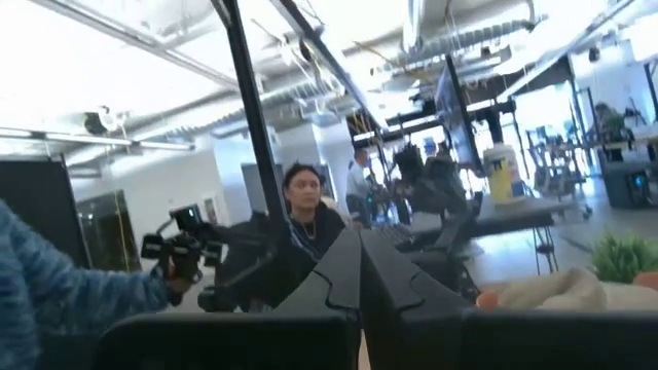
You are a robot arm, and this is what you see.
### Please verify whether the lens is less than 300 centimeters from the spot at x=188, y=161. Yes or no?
no

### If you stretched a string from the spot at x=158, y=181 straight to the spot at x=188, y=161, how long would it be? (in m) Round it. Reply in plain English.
The segment joining the spot at x=158, y=181 and the spot at x=188, y=161 has a length of 0.53 meters.

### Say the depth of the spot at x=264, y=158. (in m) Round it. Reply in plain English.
In camera coordinates, the spot at x=264, y=158 has a depth of 0.84 meters.

